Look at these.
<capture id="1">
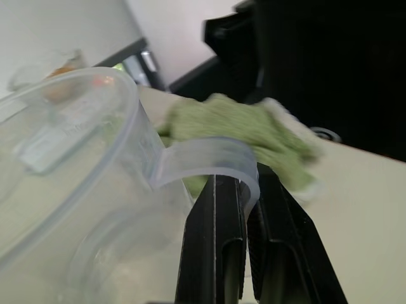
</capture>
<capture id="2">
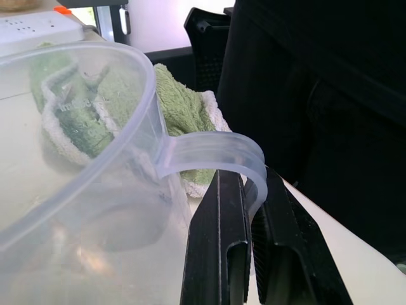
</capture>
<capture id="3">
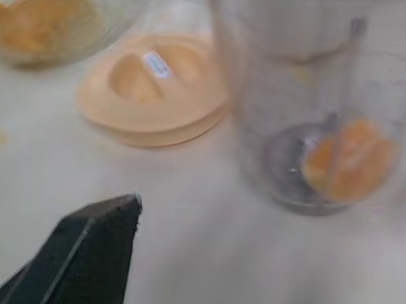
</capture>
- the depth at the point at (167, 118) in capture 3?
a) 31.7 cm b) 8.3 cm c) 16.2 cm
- a
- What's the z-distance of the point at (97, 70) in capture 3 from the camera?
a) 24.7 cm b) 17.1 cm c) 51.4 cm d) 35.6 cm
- d
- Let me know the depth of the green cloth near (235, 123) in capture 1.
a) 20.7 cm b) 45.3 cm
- a
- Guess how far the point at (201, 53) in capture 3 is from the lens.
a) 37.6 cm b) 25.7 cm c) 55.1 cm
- a
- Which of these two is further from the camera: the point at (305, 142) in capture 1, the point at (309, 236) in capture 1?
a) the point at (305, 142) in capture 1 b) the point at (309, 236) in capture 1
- a
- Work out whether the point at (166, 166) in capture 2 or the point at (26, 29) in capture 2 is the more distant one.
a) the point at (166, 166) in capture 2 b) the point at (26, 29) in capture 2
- b
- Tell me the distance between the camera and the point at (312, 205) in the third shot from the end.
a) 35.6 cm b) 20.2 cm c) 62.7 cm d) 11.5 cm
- b
